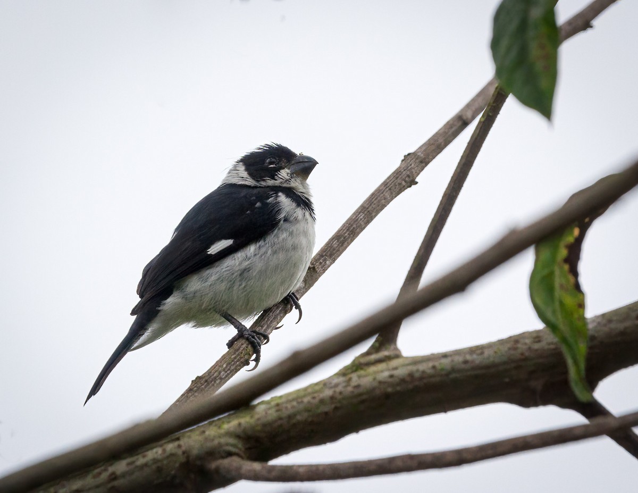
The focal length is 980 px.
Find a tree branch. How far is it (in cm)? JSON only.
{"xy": [342, 242], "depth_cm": 26.3}
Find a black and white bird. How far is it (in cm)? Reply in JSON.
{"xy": [230, 255], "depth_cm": 29.9}
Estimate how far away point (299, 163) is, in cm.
33.5
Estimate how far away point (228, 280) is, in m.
0.296
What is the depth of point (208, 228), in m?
0.303
